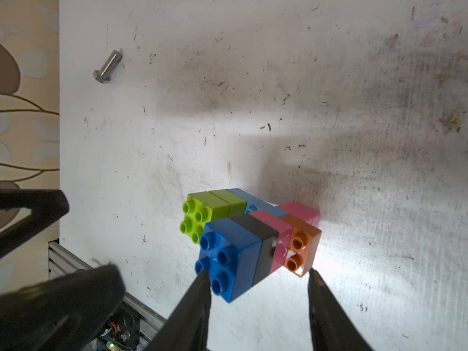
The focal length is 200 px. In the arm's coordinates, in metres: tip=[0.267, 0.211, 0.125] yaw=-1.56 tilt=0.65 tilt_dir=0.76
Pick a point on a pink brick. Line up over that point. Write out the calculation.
Pink brick: pixel (284, 229)
Spot straight below the gripper: (296, 243)
Gap right in the image: about -0.006 m
Gap up in the image: about 0.011 m
Image right, in the arm's axes = (cos(yaw), sin(yaw)) = (cos(-1.56), sin(-1.56)) = (0.011, -1.000)
Image up, in the arm's axes = (-sin(yaw), cos(yaw)) = (1.000, 0.011)
Move = gap right * image right + gap up * image up = -0.006 * (0.011, -1.000) + 0.011 * (1.000, 0.011) = (0.011, 0.006) m
Target = tip + move = (0.267, 0.211) + (0.011, 0.006) = (0.278, 0.217) m
Distance to move = sqrt(0.011^2 + 0.006^2) = 0.013 m
Lined up already (within 0.02 m)? 0.013 < 0.02, so yes
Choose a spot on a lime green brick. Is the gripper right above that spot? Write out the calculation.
Lime green brick: pixel (204, 208)
Spot straight below the gripper: (296, 243)
Gap right in the image: about -0.072 m
Gap up in the image: about 0.021 m
Image right, in the arm's axes = (cos(yaw), sin(yaw)) = (cos(-1.56), sin(-1.56)) = (0.011, -1.000)
Image up, in the arm's axes = (-sin(yaw), cos(yaw)) = (1.000, 0.011)
Move = gap right * image right + gap up * image up = -0.072 * (0.011, -1.000) + 0.021 * (1.000, 0.011) = (0.020, 0.072) m
Target = tip + move = (0.267, 0.211) + (0.020, 0.072) = (0.287, 0.283) m
Distance to move = sqrt(0.020^2 + 0.072^2) = 0.075 m
Lined up (within 0.02 m)? 0.075 >= 0.02, so no
